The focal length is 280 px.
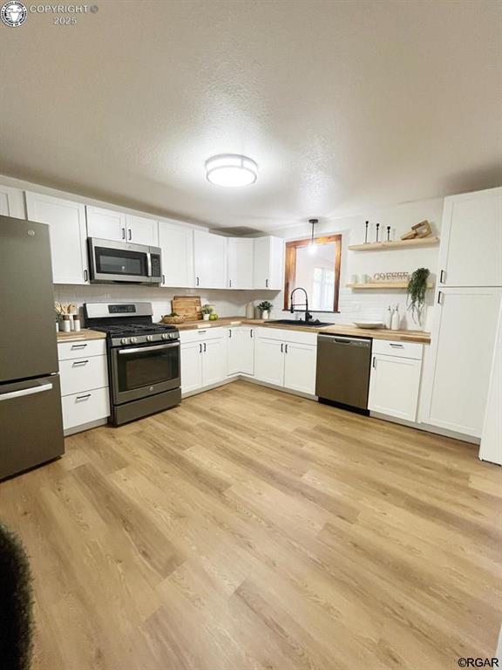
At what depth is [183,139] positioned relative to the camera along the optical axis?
1.93 metres

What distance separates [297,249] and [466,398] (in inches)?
117

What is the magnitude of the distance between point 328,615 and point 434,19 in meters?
2.45

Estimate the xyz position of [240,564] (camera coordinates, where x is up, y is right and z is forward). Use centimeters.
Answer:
(-116, -5, 142)

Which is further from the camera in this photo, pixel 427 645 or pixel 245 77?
pixel 245 77

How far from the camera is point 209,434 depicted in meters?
2.74

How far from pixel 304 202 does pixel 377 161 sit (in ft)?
3.53

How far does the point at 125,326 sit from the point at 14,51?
2.35 metres

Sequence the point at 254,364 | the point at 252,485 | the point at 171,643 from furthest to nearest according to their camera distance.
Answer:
the point at 254,364
the point at 252,485
the point at 171,643

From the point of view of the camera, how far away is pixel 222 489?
1.97 meters

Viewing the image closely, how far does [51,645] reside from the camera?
3.56 feet

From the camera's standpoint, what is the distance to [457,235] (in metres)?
2.52

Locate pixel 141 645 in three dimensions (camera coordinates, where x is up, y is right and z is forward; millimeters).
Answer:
(-1201, -424, 1092)

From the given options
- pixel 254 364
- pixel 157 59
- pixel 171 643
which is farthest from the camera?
pixel 254 364

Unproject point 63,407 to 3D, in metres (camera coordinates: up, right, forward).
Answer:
(-0.66, -1.70, 2.54)

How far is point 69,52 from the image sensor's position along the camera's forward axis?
4.17 feet

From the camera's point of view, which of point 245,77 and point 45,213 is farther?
point 45,213

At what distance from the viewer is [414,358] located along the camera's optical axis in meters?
2.81

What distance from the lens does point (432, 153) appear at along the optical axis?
6.89ft

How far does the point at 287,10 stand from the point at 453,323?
8.40ft

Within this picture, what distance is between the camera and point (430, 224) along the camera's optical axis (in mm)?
3125

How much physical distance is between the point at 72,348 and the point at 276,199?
256 cm

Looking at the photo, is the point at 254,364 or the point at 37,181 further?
the point at 254,364
